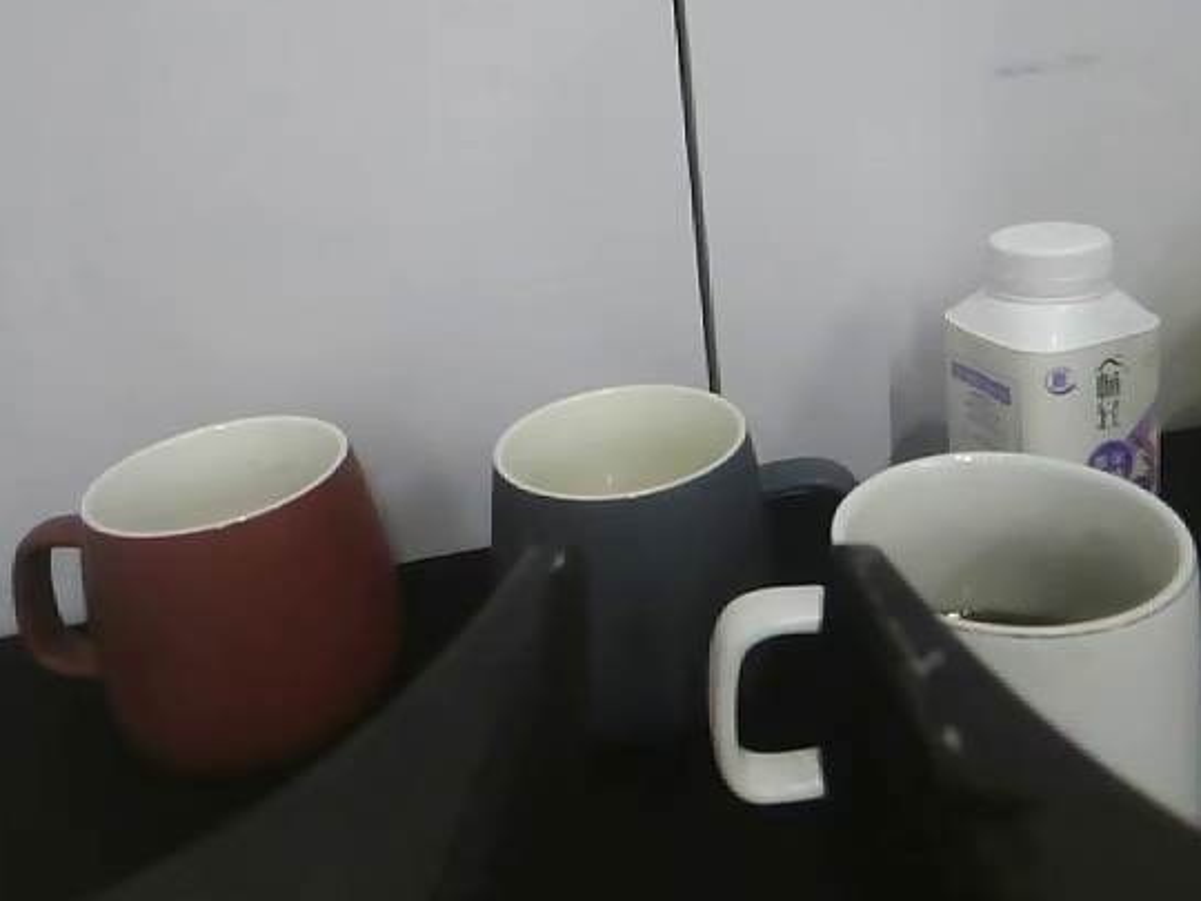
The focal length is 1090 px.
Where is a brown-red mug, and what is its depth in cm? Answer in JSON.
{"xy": [219, 579], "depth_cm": 31.1}
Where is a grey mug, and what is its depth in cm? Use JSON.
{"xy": [632, 546], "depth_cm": 30.2}
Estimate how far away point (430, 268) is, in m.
0.411
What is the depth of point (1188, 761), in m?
0.221
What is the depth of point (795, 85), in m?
0.418
